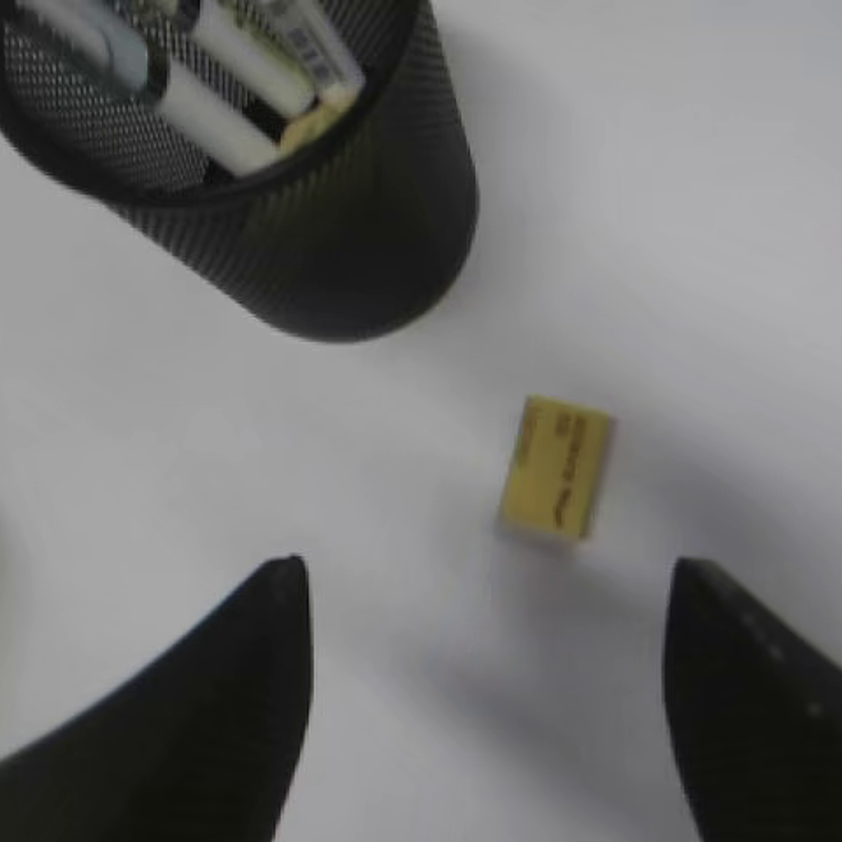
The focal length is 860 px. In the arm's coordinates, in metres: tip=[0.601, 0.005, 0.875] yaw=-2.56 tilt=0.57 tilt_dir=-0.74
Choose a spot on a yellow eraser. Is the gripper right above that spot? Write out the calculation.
Yellow eraser: at (549, 495)
Where the gripper would land: (536, 587)
Error right in the picture ≈ 0.004 m
Error up in the picture ≈ 0.022 m
Picture right, in the arm's axes = (cos(yaw), sin(yaw)) = (cos(-2.56), sin(-2.56)) = (-0.836, -0.549)
Picture up, in the arm's axes = (-sin(yaw), cos(yaw)) = (0.549, -0.836)
Move = error right * picture right + error up * picture up = 0.004 * (-0.836, -0.549) + 0.022 * (0.549, -0.836) = (0.009, -0.021) m
Goal = tip + move = (0.601, 0.005) + (0.009, -0.021) = (0.610, -0.016) m
Length of the move = sqrt(0.009^2 + (-0.021)^2) = 0.023 m
Lined up (within 0.02 m)? 0.023 >= 0.02, so no
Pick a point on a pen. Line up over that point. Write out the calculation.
Pen: at (99, 42)
Where the gripper would land: (536, 587)
Error right in the picture ≈ -0.073 m
Error up in the picture ≈ 0.100 m
Picture right, in the arm's axes = (cos(yaw), sin(yaw)) = (cos(-2.56), sin(-2.56)) = (-0.836, -0.549)
Picture up, in the arm's axes = (-sin(yaw), cos(yaw)) = (0.549, -0.836)
Move = error right * picture right + error up * picture up = -0.073 * (-0.836, -0.549) + 0.100 * (0.549, -0.836) = (0.116, -0.044) m
Goal = tip + move = (0.601, 0.005) + (0.116, -0.044) = (0.717, -0.039) m
Length of the move = sqrt(0.116^2 + (-0.044)^2) = 0.124 m
Lined up already (within 0.02 m)? 0.124 >= 0.02, so no
